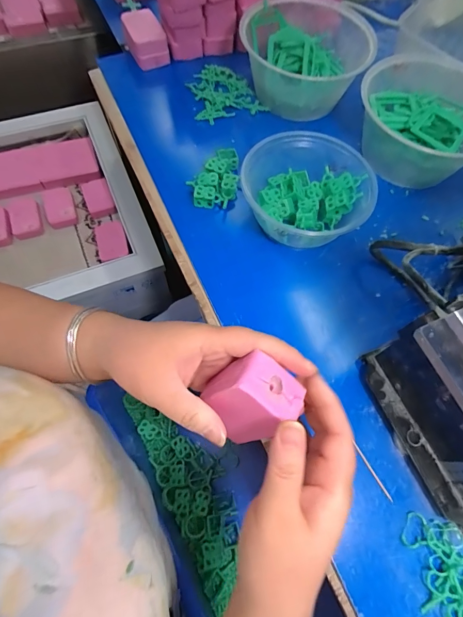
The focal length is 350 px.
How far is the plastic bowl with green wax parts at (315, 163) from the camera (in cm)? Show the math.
Edge pixels: (241, 187), (377, 187)
True size ≈ 14.9 cm
Apparent size = 377 - 241 = 136 px
Depth = focal length * true size / apparent size = 350 * 14.9 / 136 = 38.3 cm
